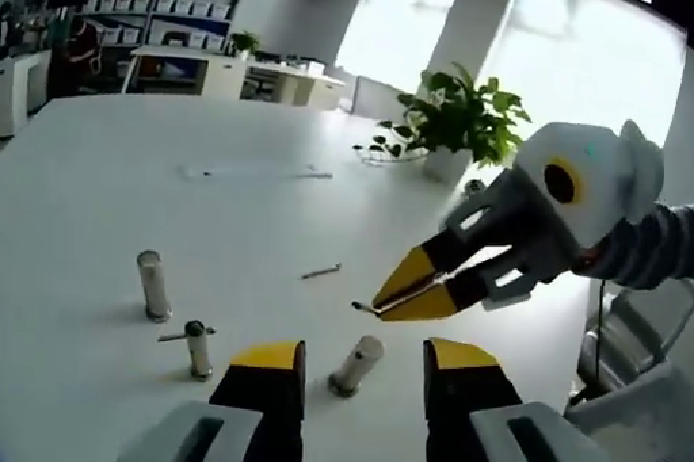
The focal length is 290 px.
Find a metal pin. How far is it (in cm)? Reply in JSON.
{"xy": [321, 271], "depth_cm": 32.7}
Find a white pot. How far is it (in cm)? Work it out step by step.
Position in the image: (445, 165)
Edges: (429, 155), (464, 170)
Apparent span = √((464 - 429)² + (170 - 155)²) = 38 px
Physical span ≈ 11.5 cm
Depth = focal length × physical span / apparent span = 290 × 11.5 / 38 = 87.8 cm
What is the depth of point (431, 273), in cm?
17.1
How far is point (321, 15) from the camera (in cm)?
428.2
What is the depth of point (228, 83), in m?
2.37
